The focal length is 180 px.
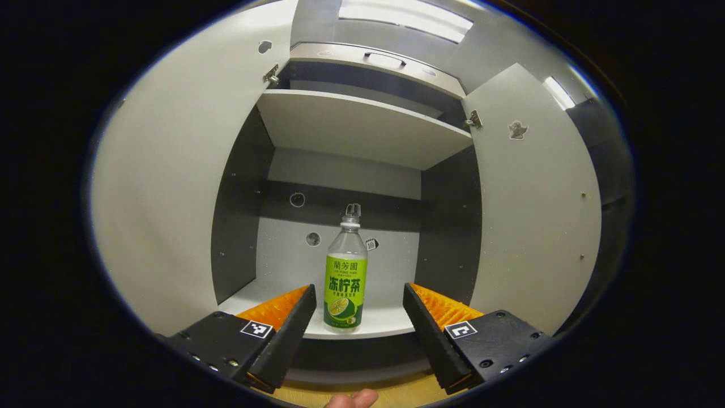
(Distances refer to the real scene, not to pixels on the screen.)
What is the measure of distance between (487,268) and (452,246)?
131 millimetres

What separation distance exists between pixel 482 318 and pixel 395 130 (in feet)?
1.298

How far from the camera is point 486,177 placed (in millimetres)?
307

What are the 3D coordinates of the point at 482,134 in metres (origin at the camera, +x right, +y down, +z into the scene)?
(0.253, -0.181, 0.308)

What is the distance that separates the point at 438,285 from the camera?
1.369 ft

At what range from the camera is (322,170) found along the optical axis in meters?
0.499

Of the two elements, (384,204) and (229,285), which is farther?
(384,204)

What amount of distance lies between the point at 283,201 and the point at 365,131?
0.959ft

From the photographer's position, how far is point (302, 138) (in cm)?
42.1

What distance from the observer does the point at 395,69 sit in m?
0.318

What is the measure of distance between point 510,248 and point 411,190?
0.380 meters

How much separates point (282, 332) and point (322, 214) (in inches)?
16.84

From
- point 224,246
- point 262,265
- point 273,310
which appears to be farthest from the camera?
point 262,265

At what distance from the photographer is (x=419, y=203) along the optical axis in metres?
0.571

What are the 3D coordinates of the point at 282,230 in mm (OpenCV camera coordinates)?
(-223, 72, 453)

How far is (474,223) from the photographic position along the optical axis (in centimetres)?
33.4

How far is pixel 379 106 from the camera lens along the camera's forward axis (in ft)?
0.962

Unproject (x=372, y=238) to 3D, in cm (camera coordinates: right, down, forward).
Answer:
(1.7, 10.2, 51.8)

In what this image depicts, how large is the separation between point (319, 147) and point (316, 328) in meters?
0.479

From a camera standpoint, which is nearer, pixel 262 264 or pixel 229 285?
pixel 229 285

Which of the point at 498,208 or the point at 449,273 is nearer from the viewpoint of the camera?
the point at 498,208

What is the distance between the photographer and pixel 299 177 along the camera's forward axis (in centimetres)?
48.0

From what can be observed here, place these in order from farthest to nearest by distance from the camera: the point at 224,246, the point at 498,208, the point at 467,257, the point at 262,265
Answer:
the point at 262,265, the point at 467,257, the point at 498,208, the point at 224,246
